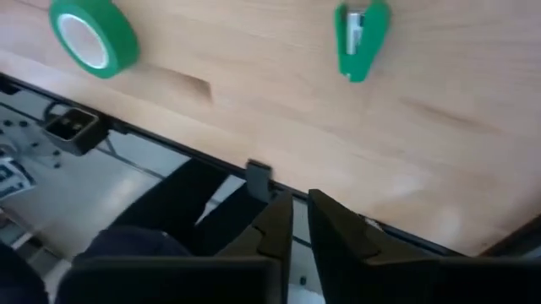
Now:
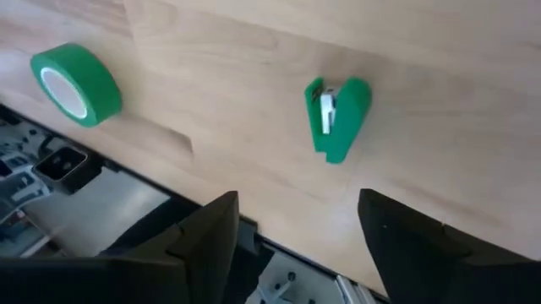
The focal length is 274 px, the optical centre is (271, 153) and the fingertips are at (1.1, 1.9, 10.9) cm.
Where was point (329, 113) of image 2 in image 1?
[355, 32]
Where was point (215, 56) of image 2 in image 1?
out of view
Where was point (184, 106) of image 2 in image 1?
[205, 48]
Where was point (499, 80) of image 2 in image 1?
out of view
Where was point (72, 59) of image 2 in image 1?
[92, 3]
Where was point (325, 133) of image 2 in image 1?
[350, 54]
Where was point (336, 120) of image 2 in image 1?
[362, 38]
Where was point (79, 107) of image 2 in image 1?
[99, 55]
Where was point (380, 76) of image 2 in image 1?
out of view
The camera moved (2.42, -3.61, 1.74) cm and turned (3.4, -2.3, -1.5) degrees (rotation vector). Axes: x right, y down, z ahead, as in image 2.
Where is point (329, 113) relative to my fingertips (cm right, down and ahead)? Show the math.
In image 1: (355, 32)
Lens distortion: small
Corrected for the turn = (355, 32) rotated by (-3.4, 2.3, 1.5) degrees = (368, 52)
Disparity in y = 52 - 113 = -61 px
Pixels from centre = 52 - 153 = -101 px
Depth = (focal length * move down - pixels from centre * move ahead) / disparity = (274 * (-3.61) - (-101) * 1.74) / (-61) = (-989.14 - (-175.74)) / (-61) = -813.4 / (-61) = 13.3 cm
Right of the camera = (x - centre x) * depth / focal length = (329 - 271) * 13.3 / 274 = 2.8 cm
Down from the camera = (y - centre y) * depth / focal length = (113 - 153) * 13.3 / 274 = -1.9 cm
From the fingertips = (right, down, depth) - fingertips = (2.8, -1.9, 13.3) - (1.1, 1.9, 10.9) = (1.7, -3.8, 2.4) cm
Would the fingertips close on that exact spot? no
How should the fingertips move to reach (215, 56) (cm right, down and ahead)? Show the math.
In image 1: out of view, so can't triangulate
Estimated depth ≈ 16.0 cm
Right of the camera = (x - centre x) * depth / focal length = (215 - 271) * 16.0 / 274 = -3.3 cm
Down from the camera = (y - centre y) * depth / focal length = (56 - 153) * 16.0 / 274 = -5.7 cm
From the fingertips = (right, down, depth) - fingertips = (-3.3, -5.7, 16.0) - (1.1, 1.9, 10.9) = (-4.4, -7.6, 5.1) cm
Would the fingertips close on that exact spot? no
